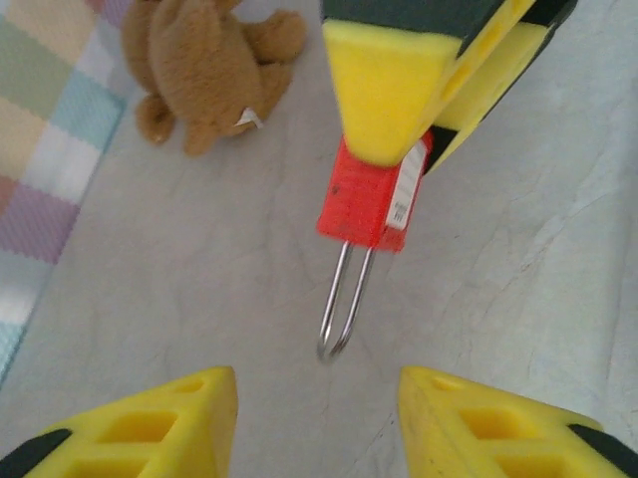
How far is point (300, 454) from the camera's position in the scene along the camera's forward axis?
0.284 m

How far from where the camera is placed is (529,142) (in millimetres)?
279

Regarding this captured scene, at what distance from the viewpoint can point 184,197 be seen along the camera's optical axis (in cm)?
44.6

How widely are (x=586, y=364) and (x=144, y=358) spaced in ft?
1.221

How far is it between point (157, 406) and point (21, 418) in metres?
0.528

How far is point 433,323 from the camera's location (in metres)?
0.270

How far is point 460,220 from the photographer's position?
0.936 ft

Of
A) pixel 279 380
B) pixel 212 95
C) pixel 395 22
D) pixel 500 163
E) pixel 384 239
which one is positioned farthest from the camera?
pixel 212 95

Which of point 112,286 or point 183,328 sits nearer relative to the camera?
point 183,328

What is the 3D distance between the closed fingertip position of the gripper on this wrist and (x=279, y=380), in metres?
0.234

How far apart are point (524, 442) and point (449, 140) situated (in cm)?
10.8

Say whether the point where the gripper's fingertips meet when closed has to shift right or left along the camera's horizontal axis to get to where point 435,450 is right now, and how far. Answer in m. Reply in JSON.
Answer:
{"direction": "right", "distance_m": 0.021}

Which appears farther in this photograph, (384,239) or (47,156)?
(47,156)

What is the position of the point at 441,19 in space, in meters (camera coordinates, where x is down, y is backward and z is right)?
(-0.047, -0.082, 0.027)

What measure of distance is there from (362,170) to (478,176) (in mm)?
206

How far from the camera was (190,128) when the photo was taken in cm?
38.8

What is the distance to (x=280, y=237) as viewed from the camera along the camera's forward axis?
0.360 meters

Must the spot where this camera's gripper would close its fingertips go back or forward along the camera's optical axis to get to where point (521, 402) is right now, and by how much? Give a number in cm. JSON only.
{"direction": "back", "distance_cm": 2.2}

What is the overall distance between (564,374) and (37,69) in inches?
25.38

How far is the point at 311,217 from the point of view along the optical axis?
351mm

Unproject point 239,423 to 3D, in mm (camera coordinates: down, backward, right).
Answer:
(149, -316, -60)

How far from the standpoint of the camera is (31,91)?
19.54 inches

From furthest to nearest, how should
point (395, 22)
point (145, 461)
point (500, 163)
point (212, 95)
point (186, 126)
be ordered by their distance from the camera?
point (186, 126), point (212, 95), point (500, 163), point (395, 22), point (145, 461)

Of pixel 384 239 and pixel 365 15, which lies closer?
pixel 365 15

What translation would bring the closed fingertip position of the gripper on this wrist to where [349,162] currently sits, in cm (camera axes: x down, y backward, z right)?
(-5.8, -2.5, 1.0)

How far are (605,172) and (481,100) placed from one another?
0.563ft

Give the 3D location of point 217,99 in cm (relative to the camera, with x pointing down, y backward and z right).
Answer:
(-13.4, -36.9, -9.0)
